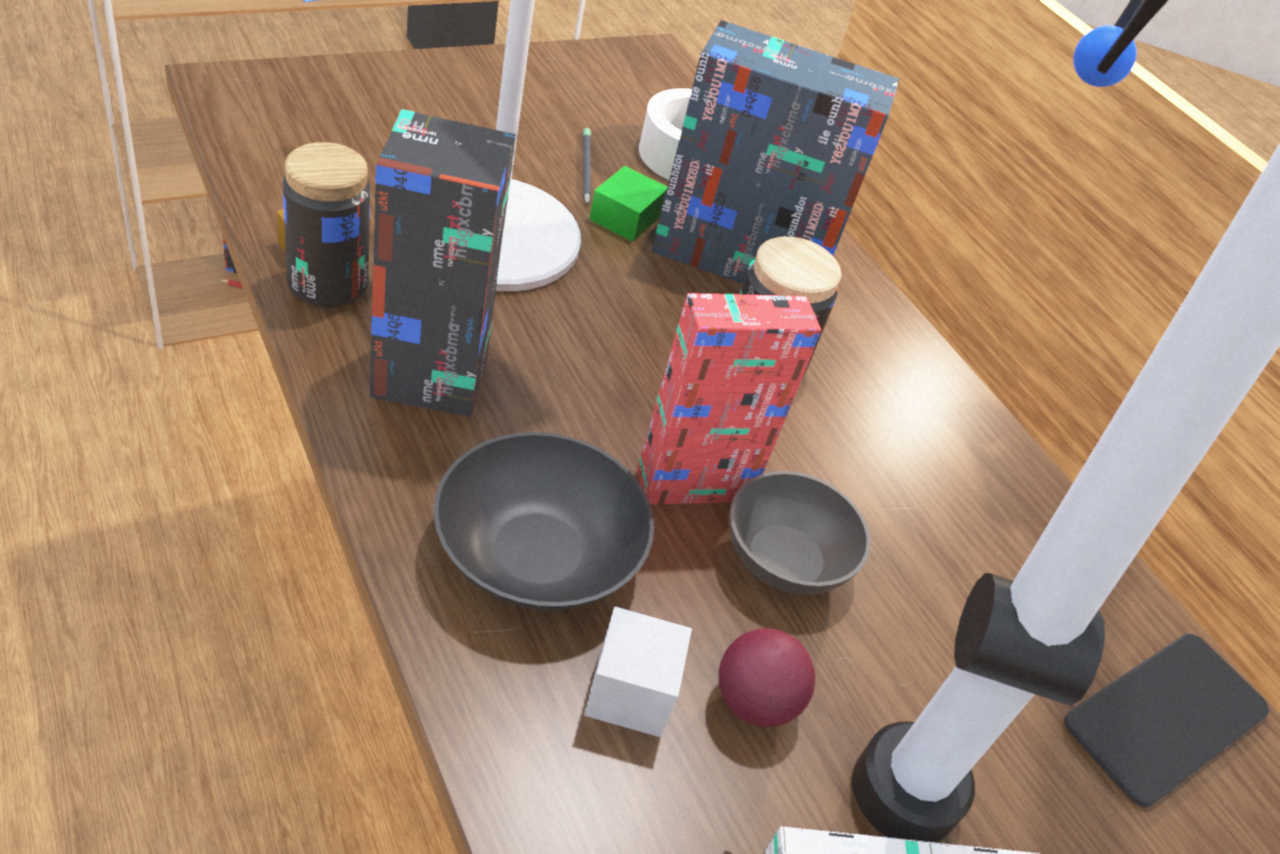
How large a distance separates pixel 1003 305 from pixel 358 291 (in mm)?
804

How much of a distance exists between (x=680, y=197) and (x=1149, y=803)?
60.8 cm

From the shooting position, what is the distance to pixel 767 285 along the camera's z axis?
2.944 feet

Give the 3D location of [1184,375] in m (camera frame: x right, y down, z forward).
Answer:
(0.229, -0.022, 0.471)

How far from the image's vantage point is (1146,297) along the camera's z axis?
1.182 meters

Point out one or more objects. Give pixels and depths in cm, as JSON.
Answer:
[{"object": "pen", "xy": [587, 165], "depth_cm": 112.7}, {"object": "phone", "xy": [1165, 718], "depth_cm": 79.0}]

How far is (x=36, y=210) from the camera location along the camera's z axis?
206.9 centimetres

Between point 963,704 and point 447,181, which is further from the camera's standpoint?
point 447,181

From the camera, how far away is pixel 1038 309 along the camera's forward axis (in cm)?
131.6

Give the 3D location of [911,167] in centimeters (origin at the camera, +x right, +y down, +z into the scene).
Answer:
(35.2, -33.6, 145.6)

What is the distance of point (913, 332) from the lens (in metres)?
1.053

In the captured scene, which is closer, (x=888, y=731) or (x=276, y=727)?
(x=888, y=731)

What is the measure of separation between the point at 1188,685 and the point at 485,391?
22.41 inches

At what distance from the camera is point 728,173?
98.1 centimetres

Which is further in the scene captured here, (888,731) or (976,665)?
(888,731)

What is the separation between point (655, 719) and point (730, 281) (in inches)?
18.96

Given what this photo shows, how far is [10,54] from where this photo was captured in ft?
7.826

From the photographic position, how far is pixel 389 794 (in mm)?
1443
